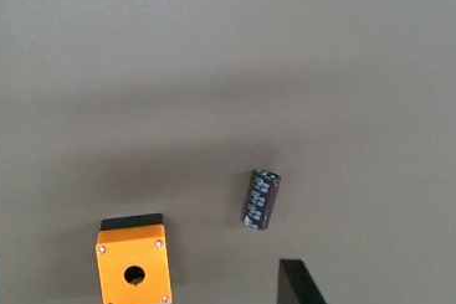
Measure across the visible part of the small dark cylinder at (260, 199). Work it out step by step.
Actual size ≈ 6.9 cm
Opposite edges: (253, 229), (267, 170)
Size in pixels = √((267 - 253)² + (229 - 170)²) = 61 px
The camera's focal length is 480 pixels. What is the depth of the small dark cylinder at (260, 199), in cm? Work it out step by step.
Depth = focal length × actual size / size in pixels = 480 × 6.9 / 61 = 54.3 cm
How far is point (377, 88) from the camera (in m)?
0.544
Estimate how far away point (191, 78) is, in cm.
52.9
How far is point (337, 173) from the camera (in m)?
0.558
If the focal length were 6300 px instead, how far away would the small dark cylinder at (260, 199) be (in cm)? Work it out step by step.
Depth = focal length × actual size / size in pixels = 6300 × 6.9 / 61 = 712.6 cm
